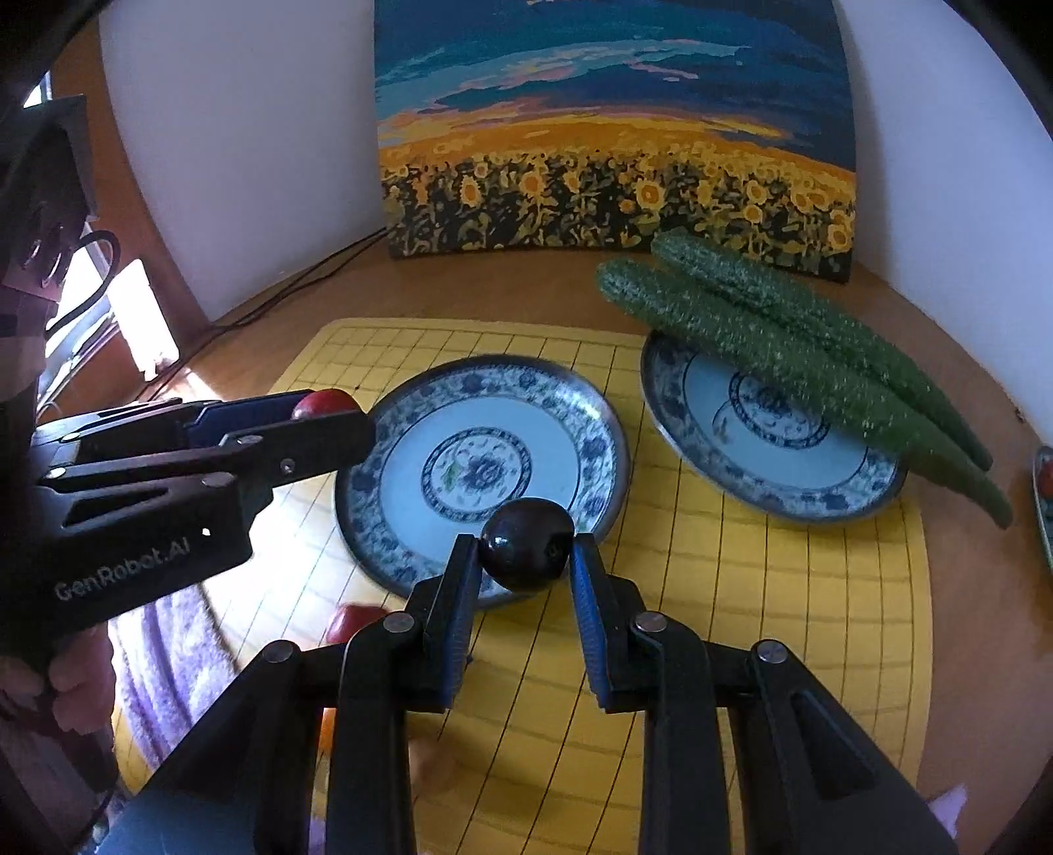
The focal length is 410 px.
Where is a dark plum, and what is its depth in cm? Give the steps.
Location: (524, 542)
Opposite edges: (514, 590), (535, 498)
Size in pixels = √((535 - 514)² + (590 - 498)²) = 94 px
Physical size ≈ 2.8 cm
Depth = focal length × physical size / size in pixels = 410 × 2.8 / 94 = 12.2 cm
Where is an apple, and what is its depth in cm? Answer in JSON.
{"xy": [322, 401], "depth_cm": 13.0}
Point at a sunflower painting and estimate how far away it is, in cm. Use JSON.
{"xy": [612, 132], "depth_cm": 28.2}
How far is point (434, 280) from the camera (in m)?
0.35
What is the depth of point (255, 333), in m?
0.36
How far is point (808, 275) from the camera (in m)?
0.30
